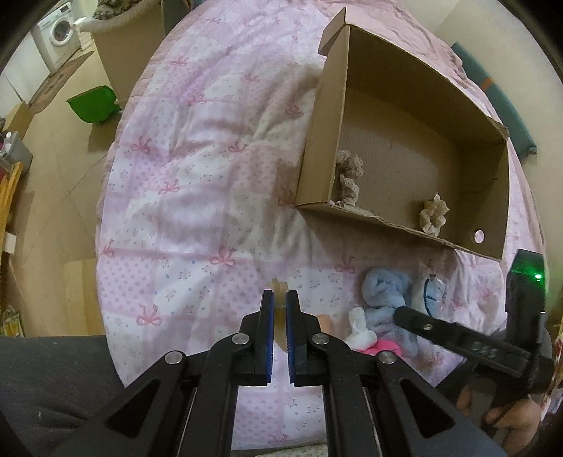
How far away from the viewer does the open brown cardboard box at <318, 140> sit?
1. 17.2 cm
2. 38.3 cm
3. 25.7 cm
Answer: 1
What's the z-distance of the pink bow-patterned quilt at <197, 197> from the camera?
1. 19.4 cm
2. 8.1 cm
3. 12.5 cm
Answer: 1
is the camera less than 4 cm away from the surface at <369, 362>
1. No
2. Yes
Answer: 1
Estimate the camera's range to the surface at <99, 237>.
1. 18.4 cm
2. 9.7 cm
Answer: 1
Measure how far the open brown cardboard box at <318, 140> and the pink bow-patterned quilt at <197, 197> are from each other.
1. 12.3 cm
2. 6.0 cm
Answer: 1
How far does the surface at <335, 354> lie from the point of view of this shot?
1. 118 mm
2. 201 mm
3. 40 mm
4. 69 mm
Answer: 4
